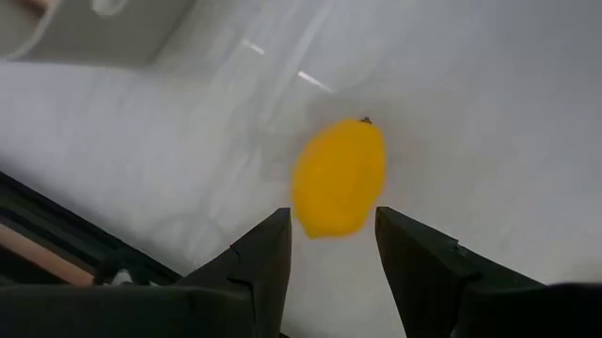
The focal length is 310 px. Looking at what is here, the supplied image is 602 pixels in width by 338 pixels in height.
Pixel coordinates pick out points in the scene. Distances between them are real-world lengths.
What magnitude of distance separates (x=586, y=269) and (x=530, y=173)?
0.076 m

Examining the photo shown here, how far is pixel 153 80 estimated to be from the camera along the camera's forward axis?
194mm

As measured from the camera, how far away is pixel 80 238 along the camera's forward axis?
20.3 centimetres

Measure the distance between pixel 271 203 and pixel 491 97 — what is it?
0.150 meters

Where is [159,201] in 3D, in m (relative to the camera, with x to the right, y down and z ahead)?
(-0.099, 0.020, 0.210)

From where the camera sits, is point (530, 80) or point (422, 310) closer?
point (422, 310)

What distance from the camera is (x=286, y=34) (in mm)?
182

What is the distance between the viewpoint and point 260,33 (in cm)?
18.3

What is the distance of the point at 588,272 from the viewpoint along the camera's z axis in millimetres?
194

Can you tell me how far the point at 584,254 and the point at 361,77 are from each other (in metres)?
0.181

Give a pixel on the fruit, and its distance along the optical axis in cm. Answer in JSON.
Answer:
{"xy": [340, 178], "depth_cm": 16.0}

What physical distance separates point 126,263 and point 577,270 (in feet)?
0.976

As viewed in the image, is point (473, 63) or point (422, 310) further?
point (473, 63)

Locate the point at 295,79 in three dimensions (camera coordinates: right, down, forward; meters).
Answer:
(-0.005, -0.057, 0.187)

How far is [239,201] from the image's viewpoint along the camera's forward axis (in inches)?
8.07

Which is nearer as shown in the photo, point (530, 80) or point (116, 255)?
point (530, 80)

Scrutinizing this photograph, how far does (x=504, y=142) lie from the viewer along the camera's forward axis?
0.602 feet

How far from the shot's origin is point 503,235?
0.637 ft
